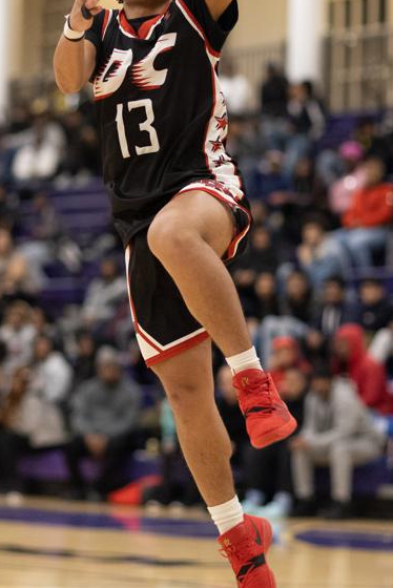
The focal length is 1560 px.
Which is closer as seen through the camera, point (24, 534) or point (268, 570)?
point (268, 570)

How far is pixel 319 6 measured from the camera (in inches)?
799

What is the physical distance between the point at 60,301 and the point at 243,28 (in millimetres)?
7708

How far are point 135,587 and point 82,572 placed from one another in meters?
0.72

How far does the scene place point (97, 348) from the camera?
14851 millimetres

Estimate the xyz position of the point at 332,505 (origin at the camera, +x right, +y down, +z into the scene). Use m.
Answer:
(1.06, 1.64, 12.31)

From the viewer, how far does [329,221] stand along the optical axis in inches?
617

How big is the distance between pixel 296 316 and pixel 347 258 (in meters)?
1.27

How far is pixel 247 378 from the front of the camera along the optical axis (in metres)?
4.55

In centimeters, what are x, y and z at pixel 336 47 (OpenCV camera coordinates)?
(194, -341, 2154)

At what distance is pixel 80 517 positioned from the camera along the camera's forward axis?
12.3 meters

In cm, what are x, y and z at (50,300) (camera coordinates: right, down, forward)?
(-164, 8, 1766)

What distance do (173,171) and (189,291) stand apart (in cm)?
45

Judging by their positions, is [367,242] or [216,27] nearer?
[216,27]

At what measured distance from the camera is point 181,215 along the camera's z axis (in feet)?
15.1

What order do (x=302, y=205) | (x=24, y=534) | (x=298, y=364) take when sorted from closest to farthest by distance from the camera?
(x=24, y=534)
(x=298, y=364)
(x=302, y=205)

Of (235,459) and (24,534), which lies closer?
(24,534)

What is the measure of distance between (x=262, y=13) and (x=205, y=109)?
19.0 meters

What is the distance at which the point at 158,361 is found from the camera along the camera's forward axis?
189 inches

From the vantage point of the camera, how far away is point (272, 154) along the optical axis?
16.9 m

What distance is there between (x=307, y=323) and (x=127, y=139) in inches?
365

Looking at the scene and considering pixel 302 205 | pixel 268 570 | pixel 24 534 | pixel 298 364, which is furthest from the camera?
pixel 302 205

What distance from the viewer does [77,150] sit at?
19.9m
